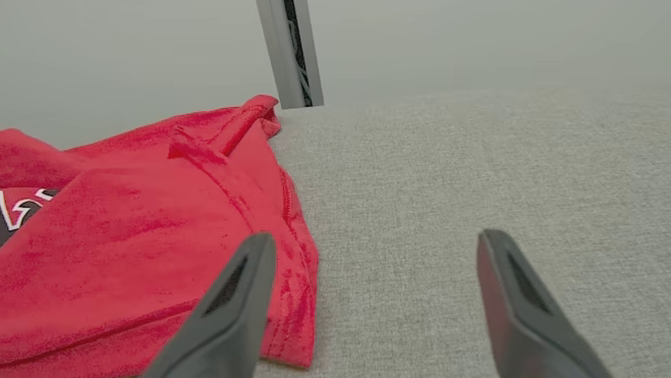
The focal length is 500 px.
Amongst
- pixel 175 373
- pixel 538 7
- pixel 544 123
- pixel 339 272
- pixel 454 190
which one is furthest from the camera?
pixel 538 7

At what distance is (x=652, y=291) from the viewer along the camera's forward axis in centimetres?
21.4

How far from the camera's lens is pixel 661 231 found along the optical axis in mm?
246

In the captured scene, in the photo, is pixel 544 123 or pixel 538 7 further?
pixel 538 7

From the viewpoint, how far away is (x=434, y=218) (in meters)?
0.276

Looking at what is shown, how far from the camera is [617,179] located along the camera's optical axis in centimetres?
28.9

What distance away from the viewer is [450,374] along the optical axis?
194mm

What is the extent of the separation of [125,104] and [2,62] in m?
0.171

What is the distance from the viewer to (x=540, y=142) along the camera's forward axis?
13.40 inches

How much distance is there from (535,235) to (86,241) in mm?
227

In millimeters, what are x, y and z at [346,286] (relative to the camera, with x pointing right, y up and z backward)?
(6, -47, -239)

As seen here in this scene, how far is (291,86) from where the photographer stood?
0.755m

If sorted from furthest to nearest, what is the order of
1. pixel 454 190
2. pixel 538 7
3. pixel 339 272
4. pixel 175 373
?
pixel 538 7
pixel 454 190
pixel 339 272
pixel 175 373

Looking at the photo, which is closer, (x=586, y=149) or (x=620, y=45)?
(x=586, y=149)

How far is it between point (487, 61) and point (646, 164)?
447 mm

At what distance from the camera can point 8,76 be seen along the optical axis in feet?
2.445

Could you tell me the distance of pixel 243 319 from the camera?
0.276 feet

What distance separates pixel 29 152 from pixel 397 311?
260 mm

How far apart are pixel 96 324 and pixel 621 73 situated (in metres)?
0.745

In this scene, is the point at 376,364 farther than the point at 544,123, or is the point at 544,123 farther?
the point at 544,123

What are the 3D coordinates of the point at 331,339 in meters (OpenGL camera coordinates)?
(-0.002, -0.064, -0.215)

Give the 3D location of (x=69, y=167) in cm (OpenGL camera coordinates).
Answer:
(-16.4, 1.3, -32.2)

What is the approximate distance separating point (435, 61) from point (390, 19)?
88 millimetres
